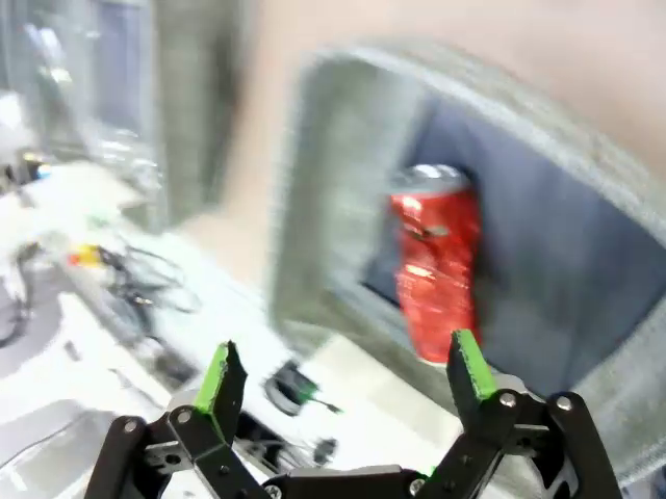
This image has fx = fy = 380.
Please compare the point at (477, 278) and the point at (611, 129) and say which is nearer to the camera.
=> the point at (611, 129)
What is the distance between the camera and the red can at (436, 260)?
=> roughly 23 centimeters
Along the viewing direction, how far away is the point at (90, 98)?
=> roughly 39 centimeters
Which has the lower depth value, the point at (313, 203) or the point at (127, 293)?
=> the point at (313, 203)
